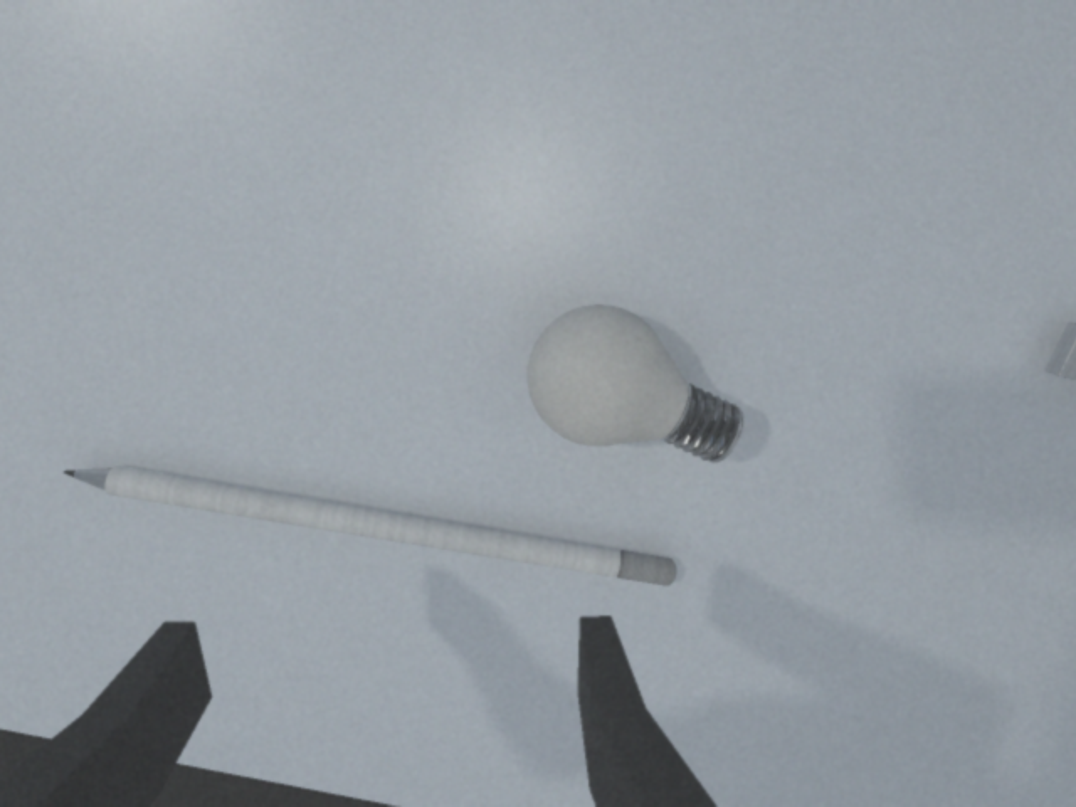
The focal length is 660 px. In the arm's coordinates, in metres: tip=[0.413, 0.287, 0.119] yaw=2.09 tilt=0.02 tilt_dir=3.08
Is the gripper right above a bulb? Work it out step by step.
Bulb: pixel (624, 387)
Spot straight below the gripper: (429, 489)
Offset right in the image ≈ 0.041 m
Offset up in the image ≈ 0.036 m
Image right, in the arm's axes = (cos(yaw), sin(yaw)) = (cos(2.09), sin(2.09)) = (-0.496, 0.868)
Image up, in the arm's axes = (-sin(yaw), cos(yaw)) = (-0.868, -0.496)
Move = offset right × image right + offset up × image up = 0.041 × (-0.496, 0.868) + 0.036 × (-0.868, -0.496) = (-0.052, 0.018) m
New position = tip + move = (0.413, 0.287) + (-0.052, 0.018) = (0.361, 0.305) m
Distance to move = √((-0.052)² + 0.018²) = 0.055 m
Lined up (within 0.02 m)? 0.055 ≥ 0.02, so no
